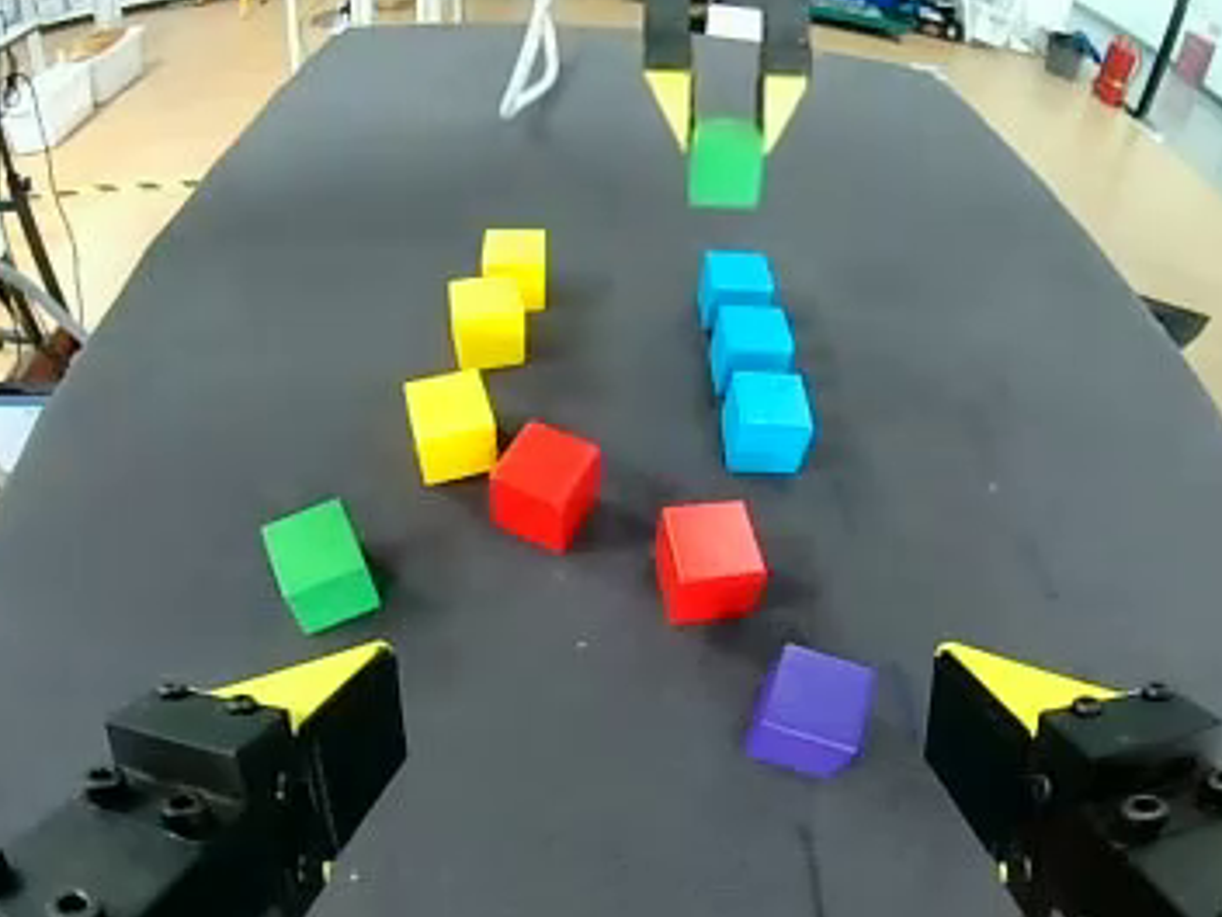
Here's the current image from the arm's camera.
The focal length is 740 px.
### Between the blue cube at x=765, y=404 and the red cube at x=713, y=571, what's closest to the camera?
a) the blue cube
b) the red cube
b)

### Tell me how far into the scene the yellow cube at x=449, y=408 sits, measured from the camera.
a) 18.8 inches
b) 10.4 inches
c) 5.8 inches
b)

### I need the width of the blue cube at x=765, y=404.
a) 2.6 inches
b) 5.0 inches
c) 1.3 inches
c)

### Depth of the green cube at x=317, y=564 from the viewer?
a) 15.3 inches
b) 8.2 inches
b)

